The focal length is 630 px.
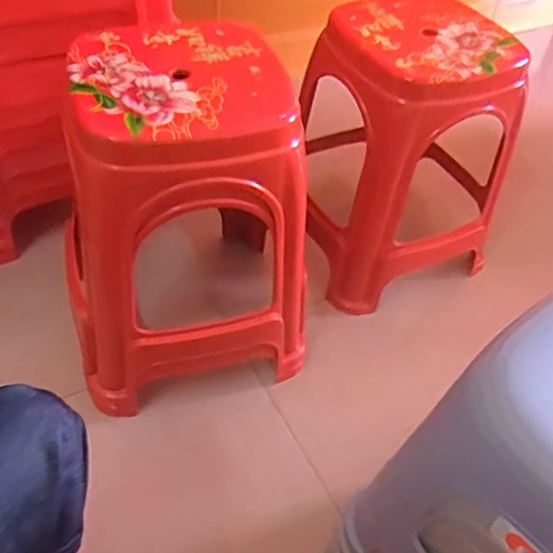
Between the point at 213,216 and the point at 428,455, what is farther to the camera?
the point at 213,216

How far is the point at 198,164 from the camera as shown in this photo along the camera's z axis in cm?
66.9

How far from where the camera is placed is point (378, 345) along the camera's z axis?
108.1 cm

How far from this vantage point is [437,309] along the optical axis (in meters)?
1.171

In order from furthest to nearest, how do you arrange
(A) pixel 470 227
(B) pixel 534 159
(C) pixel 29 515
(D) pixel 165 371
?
(B) pixel 534 159
(A) pixel 470 227
(D) pixel 165 371
(C) pixel 29 515

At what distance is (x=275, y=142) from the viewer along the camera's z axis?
698 mm

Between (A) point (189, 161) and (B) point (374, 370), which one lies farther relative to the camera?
(B) point (374, 370)

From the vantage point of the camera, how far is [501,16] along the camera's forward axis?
1929 mm

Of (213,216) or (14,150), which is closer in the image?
(14,150)

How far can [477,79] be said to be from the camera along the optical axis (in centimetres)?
87.8

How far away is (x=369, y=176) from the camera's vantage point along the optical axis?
955 mm

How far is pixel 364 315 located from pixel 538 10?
1.390 meters

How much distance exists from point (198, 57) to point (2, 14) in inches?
10.23

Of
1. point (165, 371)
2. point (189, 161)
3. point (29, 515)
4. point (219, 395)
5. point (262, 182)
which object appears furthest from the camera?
point (219, 395)

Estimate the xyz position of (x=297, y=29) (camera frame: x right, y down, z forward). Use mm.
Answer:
(55, -642, 1617)

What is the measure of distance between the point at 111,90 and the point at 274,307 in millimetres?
355

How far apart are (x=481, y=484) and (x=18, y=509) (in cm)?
35.8

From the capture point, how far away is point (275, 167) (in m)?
0.724

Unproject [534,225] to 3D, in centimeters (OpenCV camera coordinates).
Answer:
(71.6, -14.1, 174.0)

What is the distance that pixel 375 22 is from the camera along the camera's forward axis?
3.146ft

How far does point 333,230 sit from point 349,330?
187 mm

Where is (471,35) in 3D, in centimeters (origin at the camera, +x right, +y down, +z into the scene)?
(30.0, -37.0, 95.7)

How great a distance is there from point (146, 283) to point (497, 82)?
29.19 inches
